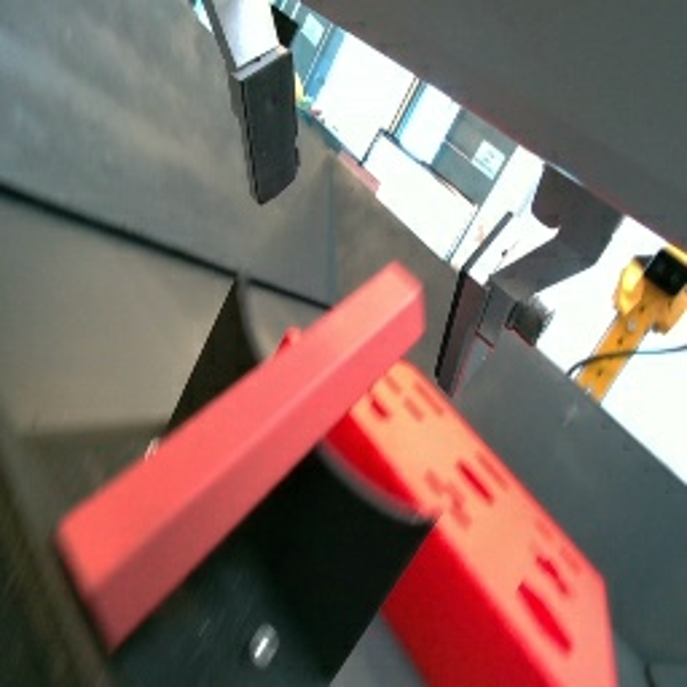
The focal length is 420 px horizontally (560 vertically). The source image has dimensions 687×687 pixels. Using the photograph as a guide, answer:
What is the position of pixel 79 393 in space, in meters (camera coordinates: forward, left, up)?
(0.193, 0.119, -0.017)

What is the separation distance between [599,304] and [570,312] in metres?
0.179

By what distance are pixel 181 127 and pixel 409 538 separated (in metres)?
0.366

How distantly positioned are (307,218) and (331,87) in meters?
4.479

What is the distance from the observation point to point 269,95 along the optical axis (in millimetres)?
142

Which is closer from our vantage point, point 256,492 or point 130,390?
point 256,492

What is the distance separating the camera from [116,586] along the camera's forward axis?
107mm

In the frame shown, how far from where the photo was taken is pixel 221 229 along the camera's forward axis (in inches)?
16.98

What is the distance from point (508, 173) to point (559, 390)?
3699mm

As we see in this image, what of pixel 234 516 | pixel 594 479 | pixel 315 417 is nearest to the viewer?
pixel 234 516

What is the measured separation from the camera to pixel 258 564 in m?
0.179

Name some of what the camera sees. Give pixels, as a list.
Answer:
- bright window [430,122]

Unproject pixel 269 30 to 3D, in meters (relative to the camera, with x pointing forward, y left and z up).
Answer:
(0.139, 0.022, 0.079)

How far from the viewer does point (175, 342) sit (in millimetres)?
280

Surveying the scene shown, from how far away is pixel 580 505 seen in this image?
0.493m

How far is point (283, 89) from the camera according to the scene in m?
0.145

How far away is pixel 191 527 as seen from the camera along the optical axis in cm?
12.2

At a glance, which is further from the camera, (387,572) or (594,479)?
(594,479)
